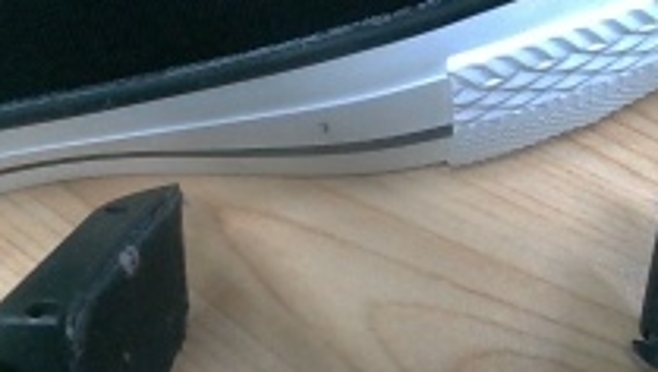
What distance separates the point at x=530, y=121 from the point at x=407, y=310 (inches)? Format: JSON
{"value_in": 1.4}
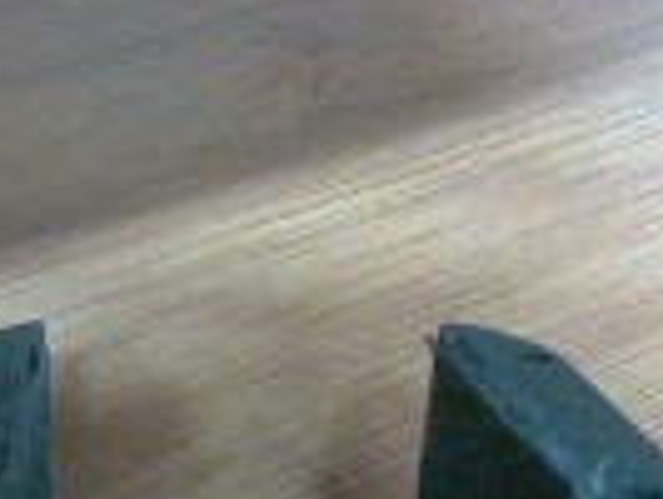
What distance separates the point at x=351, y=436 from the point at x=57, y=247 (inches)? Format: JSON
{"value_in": 1.7}
